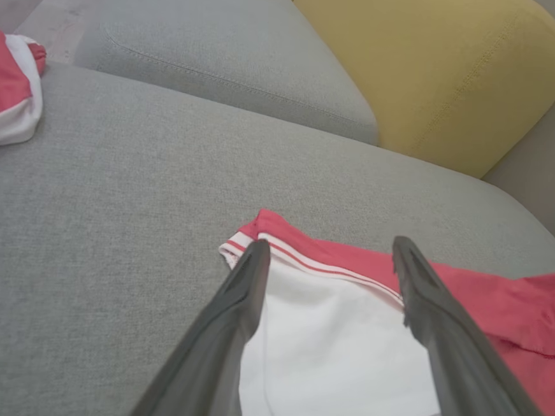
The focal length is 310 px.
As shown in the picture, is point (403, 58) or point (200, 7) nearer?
point (200, 7)

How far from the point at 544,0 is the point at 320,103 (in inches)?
27.13

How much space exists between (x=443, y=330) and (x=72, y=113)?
0.307 meters

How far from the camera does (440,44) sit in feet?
2.005

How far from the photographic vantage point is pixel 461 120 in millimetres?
612

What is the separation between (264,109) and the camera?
565 millimetres

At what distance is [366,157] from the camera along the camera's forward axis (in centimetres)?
42.1

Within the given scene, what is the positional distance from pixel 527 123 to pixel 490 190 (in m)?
0.237

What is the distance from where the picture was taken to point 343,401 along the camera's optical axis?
0.525 feet

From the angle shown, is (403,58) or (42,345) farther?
(403,58)

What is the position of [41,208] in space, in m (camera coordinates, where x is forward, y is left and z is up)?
(0.201, 0.137, -0.001)

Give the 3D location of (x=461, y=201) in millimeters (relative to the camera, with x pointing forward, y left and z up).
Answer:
(435, -277, 11)

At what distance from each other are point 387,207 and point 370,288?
0.489 ft

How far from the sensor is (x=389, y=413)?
0.159 meters

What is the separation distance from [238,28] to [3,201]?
0.560 meters

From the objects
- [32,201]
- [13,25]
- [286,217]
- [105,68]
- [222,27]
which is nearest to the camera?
[32,201]

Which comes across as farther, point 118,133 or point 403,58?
point 403,58

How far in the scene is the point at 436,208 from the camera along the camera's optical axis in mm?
380

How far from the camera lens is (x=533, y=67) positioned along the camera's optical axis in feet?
1.781

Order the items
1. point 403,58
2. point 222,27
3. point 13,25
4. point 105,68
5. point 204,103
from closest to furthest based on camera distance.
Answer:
point 204,103
point 105,68
point 222,27
point 403,58
point 13,25

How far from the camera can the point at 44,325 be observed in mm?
159

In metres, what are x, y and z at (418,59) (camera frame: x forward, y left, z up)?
(0.662, -0.312, 0.334)

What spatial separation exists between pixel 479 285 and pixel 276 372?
236 mm
